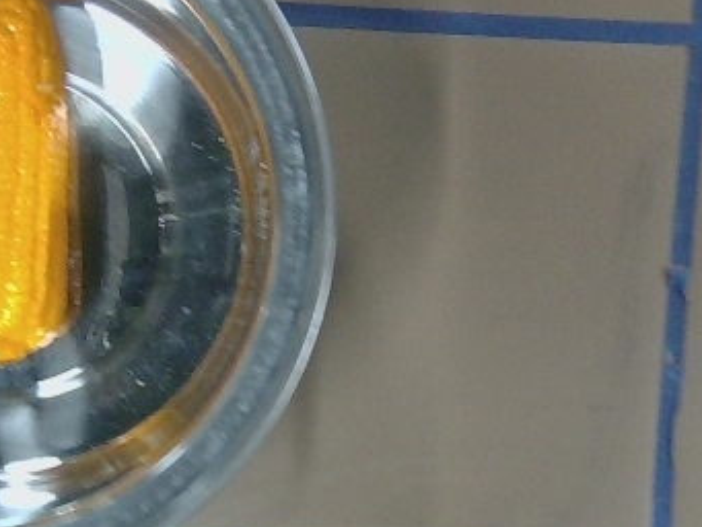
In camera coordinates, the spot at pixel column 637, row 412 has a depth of 44.1 cm.
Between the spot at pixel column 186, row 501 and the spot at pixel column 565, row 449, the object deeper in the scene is the spot at pixel column 565, row 449.
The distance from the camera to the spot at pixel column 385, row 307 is 42.7 cm.
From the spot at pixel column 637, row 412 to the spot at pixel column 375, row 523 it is 12.9 cm.
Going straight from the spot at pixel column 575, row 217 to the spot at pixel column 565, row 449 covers 10.5 cm.
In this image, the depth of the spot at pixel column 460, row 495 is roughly 43.0 cm.
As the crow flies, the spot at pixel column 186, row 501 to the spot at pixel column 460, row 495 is 17.6 cm.
